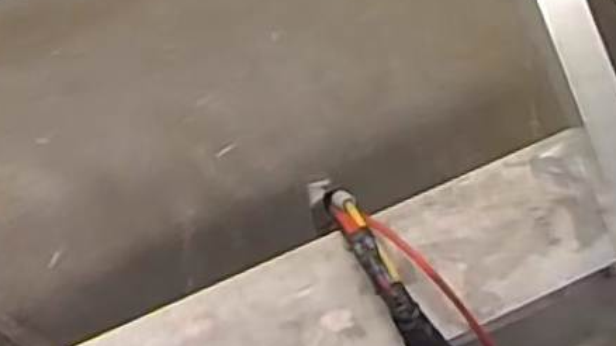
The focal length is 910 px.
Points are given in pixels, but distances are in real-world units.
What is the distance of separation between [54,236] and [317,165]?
1.617ft

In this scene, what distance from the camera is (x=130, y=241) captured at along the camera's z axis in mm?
1687

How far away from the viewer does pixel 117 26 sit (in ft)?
6.536

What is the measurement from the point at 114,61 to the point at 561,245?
1309 mm

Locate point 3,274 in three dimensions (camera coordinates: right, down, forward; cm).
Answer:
(-54.1, 18.2, 165.4)

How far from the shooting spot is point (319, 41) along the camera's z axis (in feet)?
6.137

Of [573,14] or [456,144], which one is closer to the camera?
[573,14]

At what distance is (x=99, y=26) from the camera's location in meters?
1.971

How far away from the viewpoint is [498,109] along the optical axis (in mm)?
1696

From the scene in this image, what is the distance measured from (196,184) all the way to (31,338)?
1.296 ft

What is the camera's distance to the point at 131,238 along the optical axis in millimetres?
1688

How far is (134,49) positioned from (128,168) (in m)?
0.428

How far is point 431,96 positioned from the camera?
1729mm

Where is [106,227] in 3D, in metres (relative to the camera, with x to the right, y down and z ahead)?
(-0.367, 0.099, 1.685)

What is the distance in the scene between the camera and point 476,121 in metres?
1.712

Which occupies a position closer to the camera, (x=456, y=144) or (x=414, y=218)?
(x=414, y=218)

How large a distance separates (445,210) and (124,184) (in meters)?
0.876

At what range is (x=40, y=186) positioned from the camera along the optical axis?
167.4cm

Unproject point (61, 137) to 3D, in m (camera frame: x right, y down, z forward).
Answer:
(-0.447, -0.065, 1.681)

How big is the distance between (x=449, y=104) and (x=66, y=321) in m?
0.805
